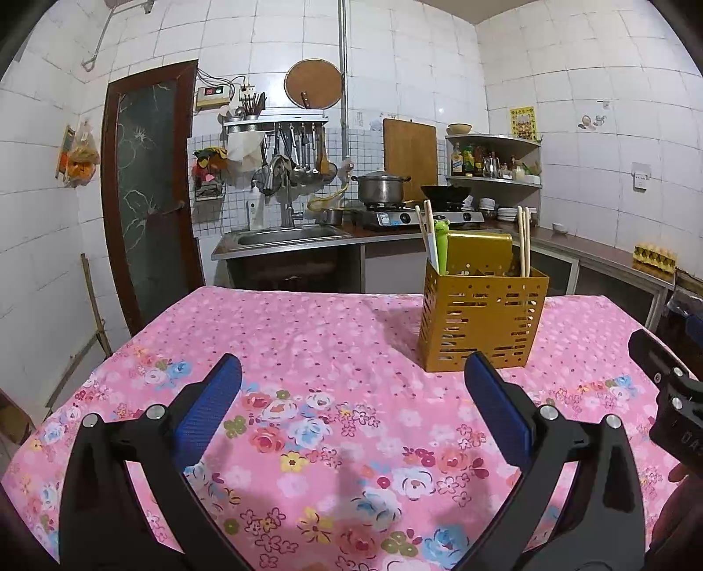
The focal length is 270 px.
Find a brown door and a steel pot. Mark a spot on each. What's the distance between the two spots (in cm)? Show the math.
Brown door: at (150, 189), depth ≈ 120.9 cm
Steel pot: at (381, 187), depth ≈ 131.7 cm
Difference across the image ≈ 133.9 cm
Depth difference = 131.7 − 120.9 = 10.8 cm
Total distance = √(difference across the image² + depth difference²) = √(133.9² + 10.8²) = 134.3 cm
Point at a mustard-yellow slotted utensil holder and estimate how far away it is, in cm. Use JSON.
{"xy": [481, 319], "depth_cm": 29.1}
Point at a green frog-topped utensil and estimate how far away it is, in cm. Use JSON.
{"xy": [442, 246], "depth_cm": 33.1}
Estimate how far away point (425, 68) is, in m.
1.532
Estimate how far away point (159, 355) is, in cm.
32.3
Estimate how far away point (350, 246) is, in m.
1.202
